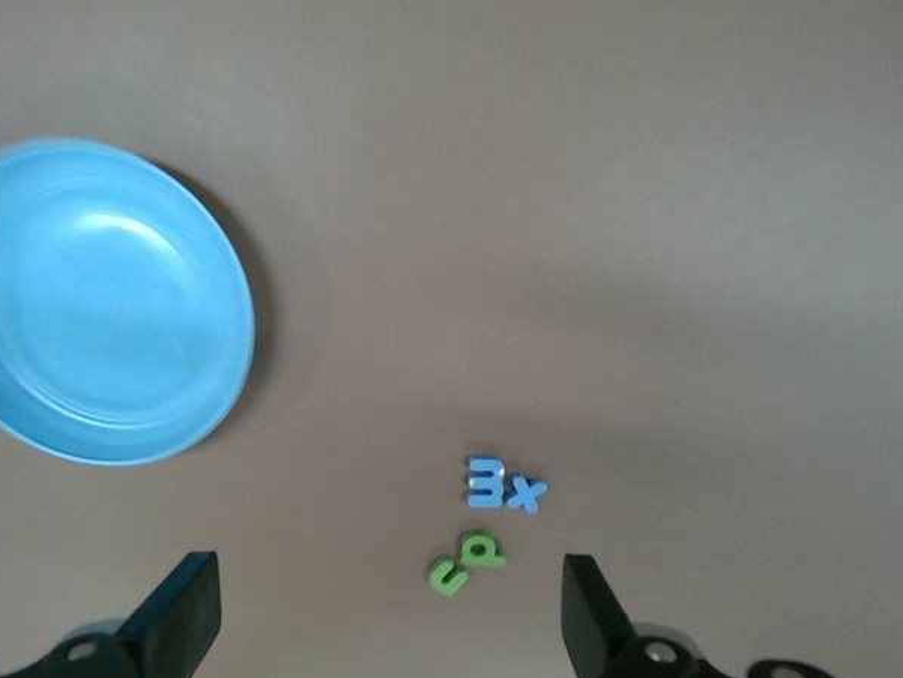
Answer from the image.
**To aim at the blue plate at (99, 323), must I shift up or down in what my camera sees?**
up

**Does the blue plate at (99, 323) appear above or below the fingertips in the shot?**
above

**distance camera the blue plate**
0.374m

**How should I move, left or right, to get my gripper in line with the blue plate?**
left

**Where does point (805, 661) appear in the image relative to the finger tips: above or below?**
below

